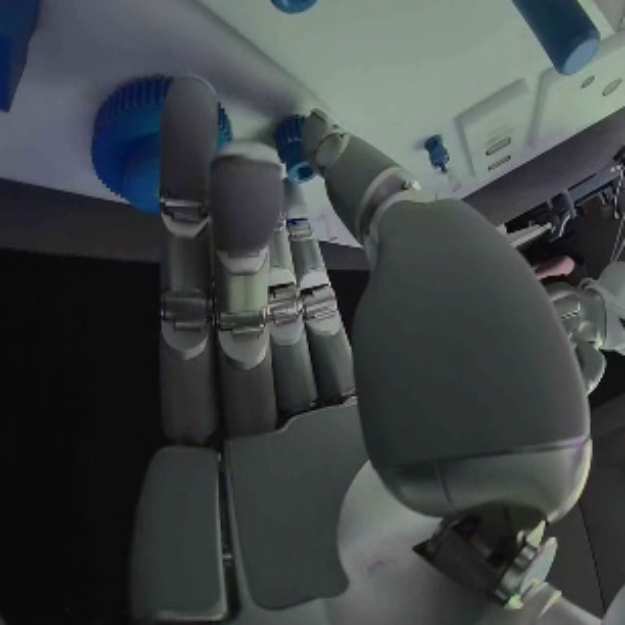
the short cylinder located at (546, 3) z distance from camera ... 3.4 cm
depth to the surface at (258, 107) ... 10.1 cm
distance camera to the surface at (409, 47) ... 8.0 cm
the surface at (278, 84) distance to camera ... 9.2 cm
distance to the surface at (568, 123) minus distance to the surface at (299, 164) ... 4.0 cm
range to the surface at (374, 23) ... 6.9 cm
